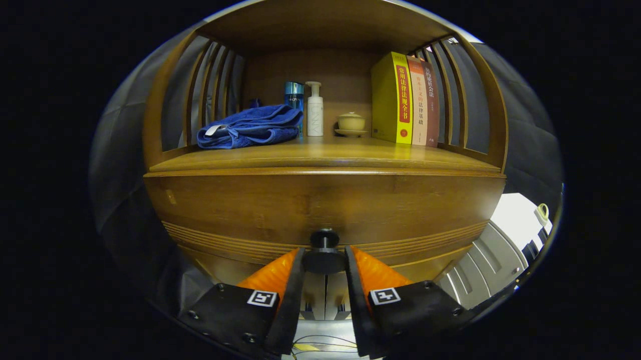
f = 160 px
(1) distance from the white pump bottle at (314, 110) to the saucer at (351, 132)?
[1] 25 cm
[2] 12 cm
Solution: 2
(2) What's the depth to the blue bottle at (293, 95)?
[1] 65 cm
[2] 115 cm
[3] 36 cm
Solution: 3
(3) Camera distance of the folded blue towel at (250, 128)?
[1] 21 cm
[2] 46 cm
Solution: 1
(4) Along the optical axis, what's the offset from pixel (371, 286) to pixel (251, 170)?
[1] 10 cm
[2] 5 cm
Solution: 2
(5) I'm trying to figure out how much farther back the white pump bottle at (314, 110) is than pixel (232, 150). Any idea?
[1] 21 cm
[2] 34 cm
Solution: 1
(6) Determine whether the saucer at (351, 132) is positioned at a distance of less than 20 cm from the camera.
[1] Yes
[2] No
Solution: 2
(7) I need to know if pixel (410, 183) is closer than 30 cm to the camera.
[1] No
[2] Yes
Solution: 2
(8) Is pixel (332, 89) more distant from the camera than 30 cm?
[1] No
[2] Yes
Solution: 2
